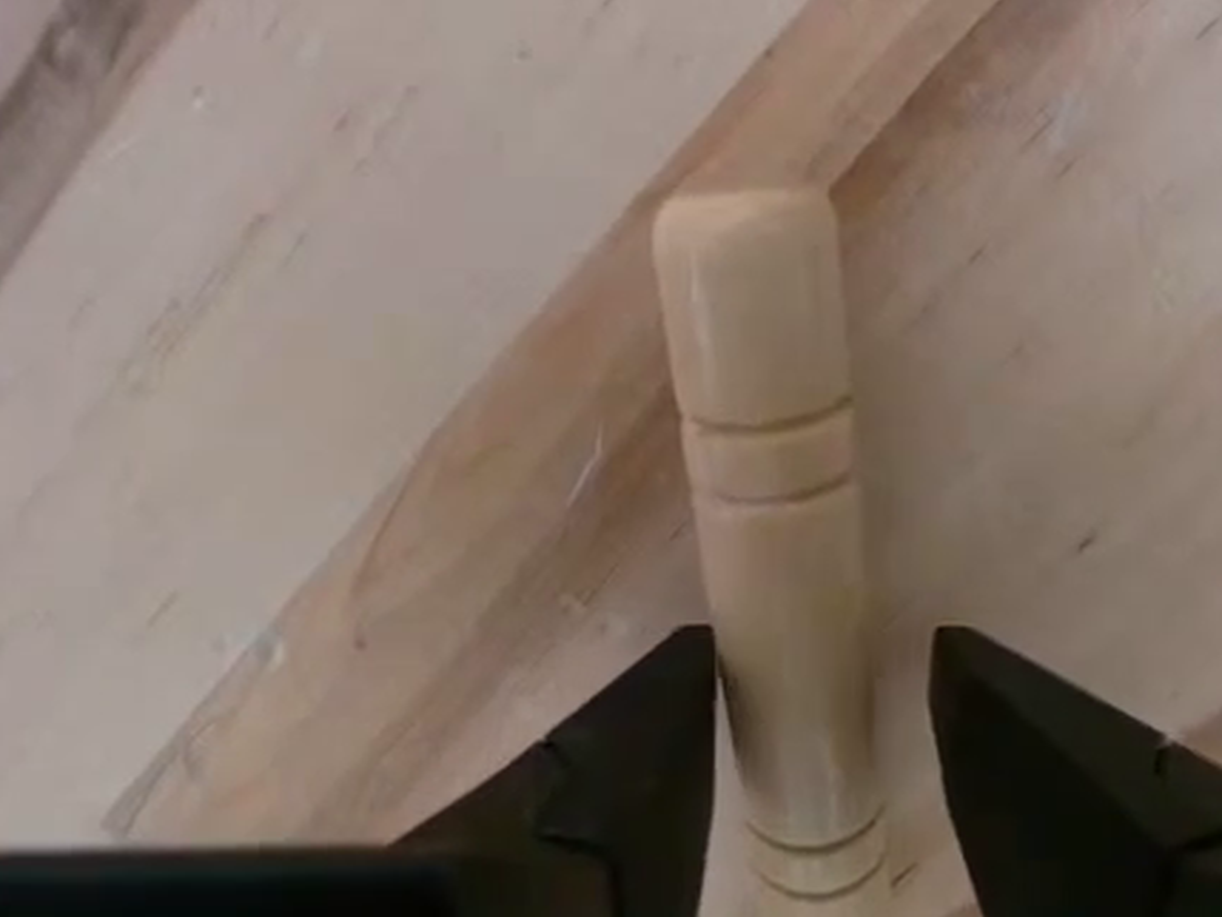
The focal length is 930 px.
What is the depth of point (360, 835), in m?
0.122
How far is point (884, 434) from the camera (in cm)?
10.4
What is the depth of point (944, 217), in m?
0.096
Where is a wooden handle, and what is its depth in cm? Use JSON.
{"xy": [747, 246], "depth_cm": 7.7}
